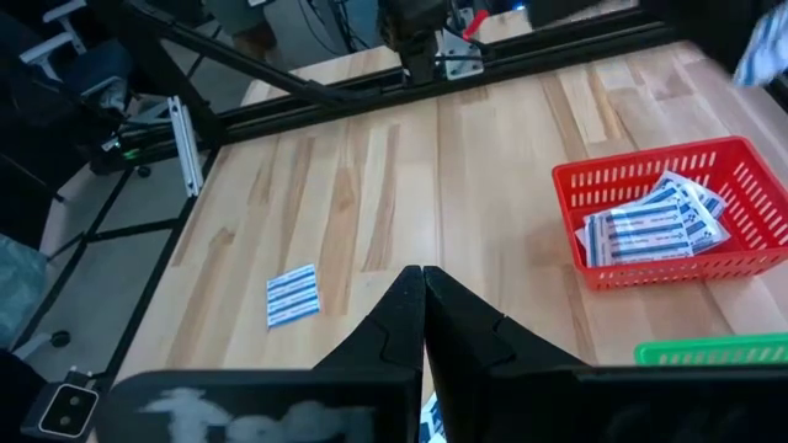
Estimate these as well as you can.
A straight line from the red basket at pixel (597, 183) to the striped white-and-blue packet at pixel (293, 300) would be 13 inches long.
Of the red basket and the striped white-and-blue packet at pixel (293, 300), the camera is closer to the red basket.
